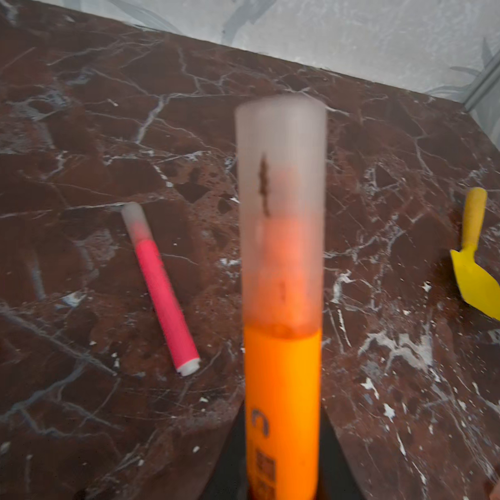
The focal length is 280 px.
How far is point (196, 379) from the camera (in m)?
0.19
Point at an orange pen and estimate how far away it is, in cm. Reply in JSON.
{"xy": [281, 126], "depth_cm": 4.2}
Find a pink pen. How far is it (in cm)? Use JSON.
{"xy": [166, 306], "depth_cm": 19.7}
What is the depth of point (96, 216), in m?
0.23
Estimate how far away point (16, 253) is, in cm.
19.3
